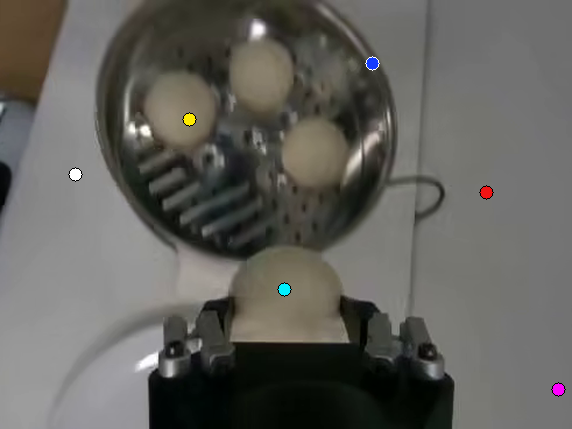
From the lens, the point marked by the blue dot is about 405 millimeters away.
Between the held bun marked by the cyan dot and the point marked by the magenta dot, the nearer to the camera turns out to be the held bun marked by the cyan dot.
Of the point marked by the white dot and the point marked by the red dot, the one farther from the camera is the point marked by the red dot.
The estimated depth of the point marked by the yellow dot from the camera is 397 millimeters.
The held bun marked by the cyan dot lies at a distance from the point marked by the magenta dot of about 633 millimeters.
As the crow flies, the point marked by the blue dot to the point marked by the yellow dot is 201 millimeters.
